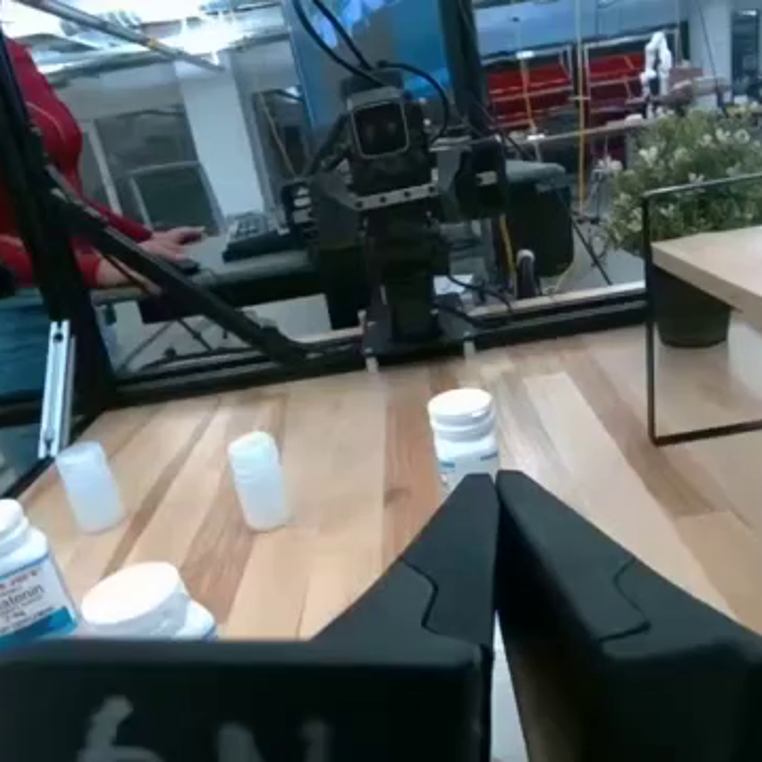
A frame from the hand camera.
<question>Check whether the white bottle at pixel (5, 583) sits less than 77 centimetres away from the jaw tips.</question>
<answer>Yep.</answer>
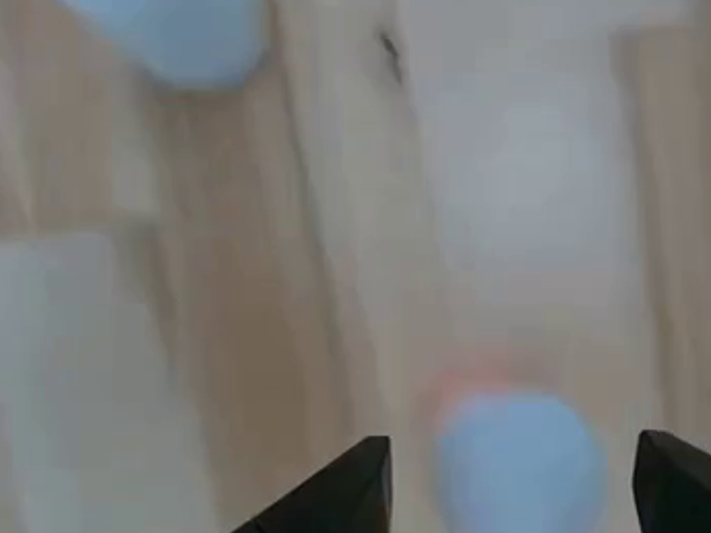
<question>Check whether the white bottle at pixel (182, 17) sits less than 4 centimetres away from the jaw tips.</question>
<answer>Nope.</answer>
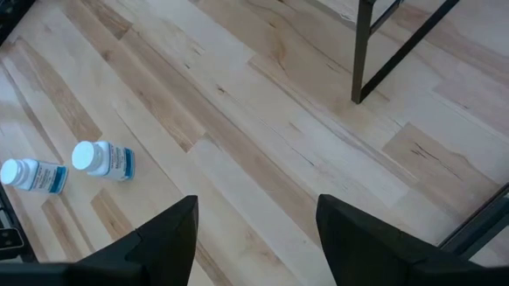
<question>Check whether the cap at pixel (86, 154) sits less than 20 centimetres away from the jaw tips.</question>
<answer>Nope.</answer>
